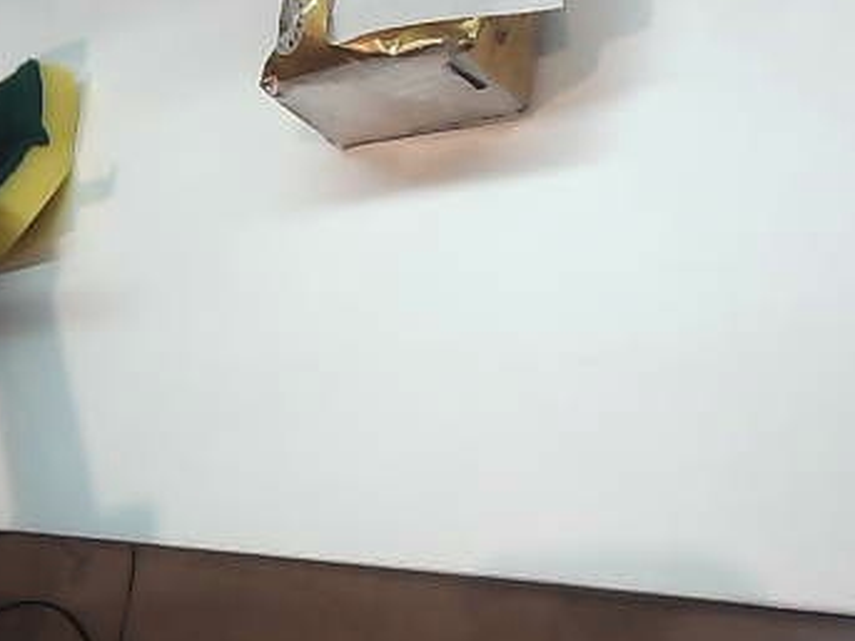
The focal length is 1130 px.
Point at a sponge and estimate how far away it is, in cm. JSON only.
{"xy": [28, 163], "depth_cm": 62.5}
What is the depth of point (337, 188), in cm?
49.1
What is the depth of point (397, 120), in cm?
45.8
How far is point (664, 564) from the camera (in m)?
0.352
